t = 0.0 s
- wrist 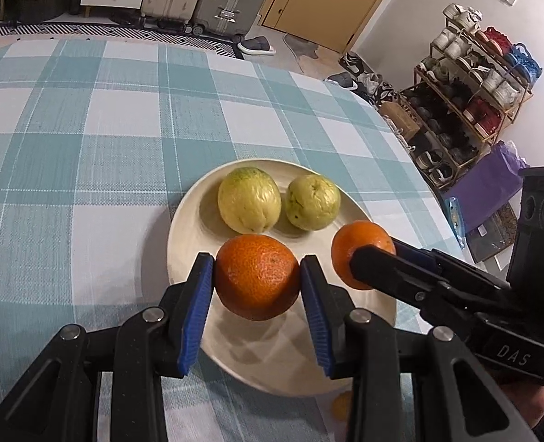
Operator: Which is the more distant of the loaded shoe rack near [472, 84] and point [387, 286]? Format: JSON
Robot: {"result": "loaded shoe rack near [472, 84]"}
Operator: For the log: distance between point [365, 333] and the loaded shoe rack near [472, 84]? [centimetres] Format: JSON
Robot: {"result_cm": 177.6}
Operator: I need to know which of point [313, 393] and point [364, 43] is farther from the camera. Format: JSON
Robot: {"result": "point [364, 43]"}
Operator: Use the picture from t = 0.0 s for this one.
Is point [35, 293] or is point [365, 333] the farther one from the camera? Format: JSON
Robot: {"result": "point [35, 293]"}
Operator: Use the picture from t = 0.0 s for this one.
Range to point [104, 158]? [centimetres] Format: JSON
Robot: {"result_cm": 19.7}
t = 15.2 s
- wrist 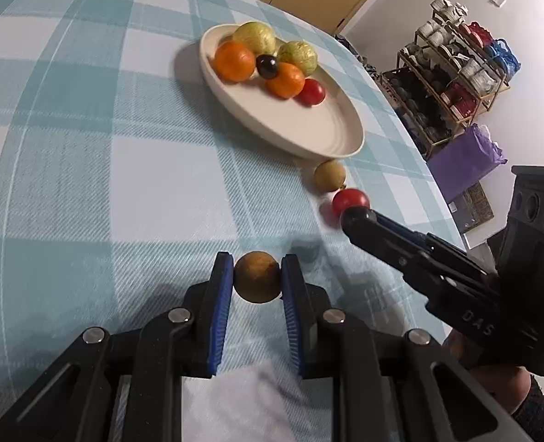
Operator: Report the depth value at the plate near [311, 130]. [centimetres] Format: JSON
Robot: {"result_cm": 27.1}
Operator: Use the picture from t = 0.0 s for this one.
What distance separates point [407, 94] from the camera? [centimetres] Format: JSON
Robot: {"result_cm": 152.9}
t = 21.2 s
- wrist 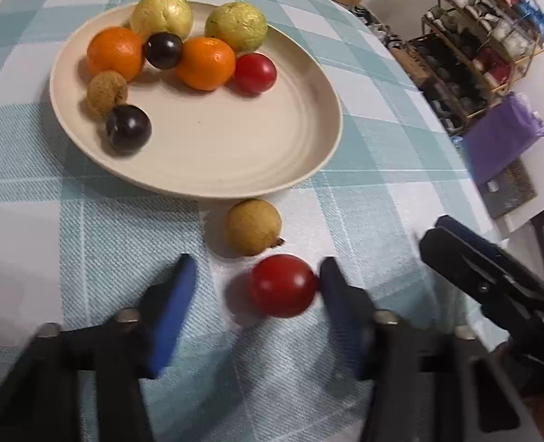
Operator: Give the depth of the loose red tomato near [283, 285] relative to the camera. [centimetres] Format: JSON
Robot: {"result_cm": 11.6}
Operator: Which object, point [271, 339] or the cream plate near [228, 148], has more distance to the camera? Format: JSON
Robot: {"result": "cream plate near [228, 148]"}
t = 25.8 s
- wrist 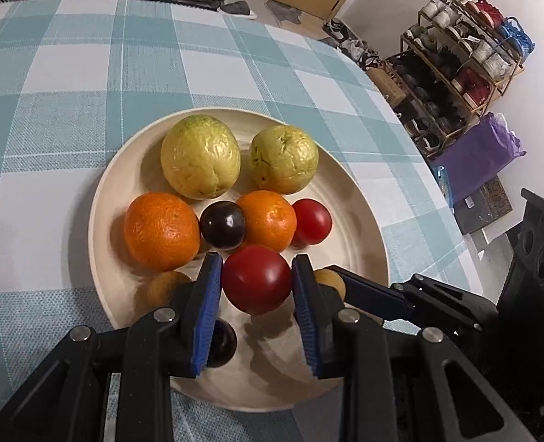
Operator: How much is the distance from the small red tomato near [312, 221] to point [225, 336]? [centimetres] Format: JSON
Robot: {"result_cm": 9.0}
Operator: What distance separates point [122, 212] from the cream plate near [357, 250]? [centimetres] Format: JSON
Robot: {"result_cm": 16.7}
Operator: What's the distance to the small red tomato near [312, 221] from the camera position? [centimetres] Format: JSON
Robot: {"result_cm": 17.9}
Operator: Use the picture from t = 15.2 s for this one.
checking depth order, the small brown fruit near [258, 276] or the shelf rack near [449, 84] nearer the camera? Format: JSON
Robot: {"result": "small brown fruit"}
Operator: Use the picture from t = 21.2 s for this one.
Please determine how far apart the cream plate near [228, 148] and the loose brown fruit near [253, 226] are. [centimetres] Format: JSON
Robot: {"result_cm": 6.1}
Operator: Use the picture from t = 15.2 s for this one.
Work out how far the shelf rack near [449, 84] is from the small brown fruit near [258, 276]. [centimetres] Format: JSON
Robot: {"result_cm": 178.4}
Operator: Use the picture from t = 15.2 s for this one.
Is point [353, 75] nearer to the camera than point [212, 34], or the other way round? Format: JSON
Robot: {"result": "point [212, 34]"}
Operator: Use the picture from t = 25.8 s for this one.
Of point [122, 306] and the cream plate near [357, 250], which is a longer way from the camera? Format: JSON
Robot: {"result": "cream plate near [357, 250]"}
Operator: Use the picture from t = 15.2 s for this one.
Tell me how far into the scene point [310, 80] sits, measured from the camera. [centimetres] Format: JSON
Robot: {"result_cm": 27.7}
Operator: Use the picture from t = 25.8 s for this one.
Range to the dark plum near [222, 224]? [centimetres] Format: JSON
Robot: {"result_cm": 13.5}
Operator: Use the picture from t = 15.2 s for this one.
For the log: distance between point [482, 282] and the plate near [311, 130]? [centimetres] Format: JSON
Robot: {"result_cm": 21.0}
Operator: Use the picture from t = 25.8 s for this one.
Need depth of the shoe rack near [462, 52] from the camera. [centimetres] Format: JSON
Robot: {"result_cm": 108.7}
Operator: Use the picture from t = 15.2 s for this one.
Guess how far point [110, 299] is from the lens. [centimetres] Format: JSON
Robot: {"result_cm": 11.4}
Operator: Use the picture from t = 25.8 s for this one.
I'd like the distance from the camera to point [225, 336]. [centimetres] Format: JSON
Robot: {"result_cm": 12.4}
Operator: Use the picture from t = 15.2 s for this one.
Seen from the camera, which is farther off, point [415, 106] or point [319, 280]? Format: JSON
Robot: {"result": "point [415, 106]"}
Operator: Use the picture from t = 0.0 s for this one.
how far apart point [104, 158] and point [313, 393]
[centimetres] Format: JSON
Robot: {"result_cm": 23.2}
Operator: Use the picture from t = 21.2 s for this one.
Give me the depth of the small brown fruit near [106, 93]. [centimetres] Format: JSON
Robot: {"result_cm": 11.6}
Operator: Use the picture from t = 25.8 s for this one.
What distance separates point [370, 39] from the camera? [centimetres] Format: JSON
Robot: {"result_cm": 177.7}
